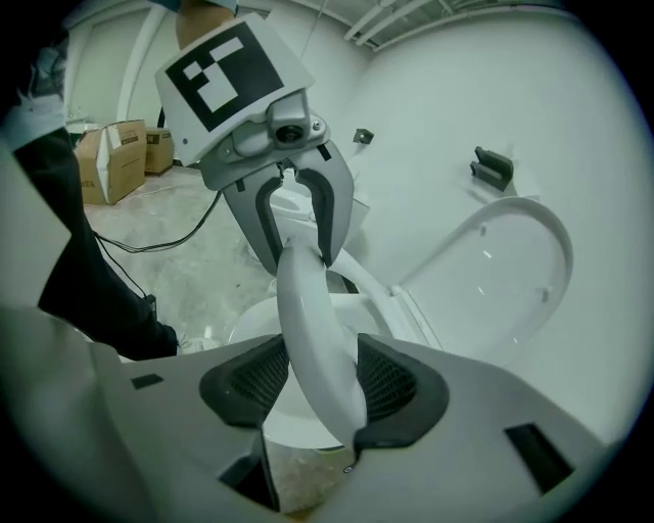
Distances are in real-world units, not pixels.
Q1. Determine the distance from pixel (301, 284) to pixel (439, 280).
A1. About 19.4 in

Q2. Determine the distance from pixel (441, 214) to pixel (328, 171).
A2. About 29.4 in

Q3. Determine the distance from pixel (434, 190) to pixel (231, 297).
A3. About 45.8 in

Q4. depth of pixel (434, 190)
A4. About 25.4 in

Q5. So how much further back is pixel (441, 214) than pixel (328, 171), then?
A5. About 19.3 in

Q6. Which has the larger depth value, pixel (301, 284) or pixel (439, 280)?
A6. Pixel (439, 280)

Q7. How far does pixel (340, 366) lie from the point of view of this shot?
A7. About 3.9 in

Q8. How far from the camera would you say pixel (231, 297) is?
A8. About 27.9 in

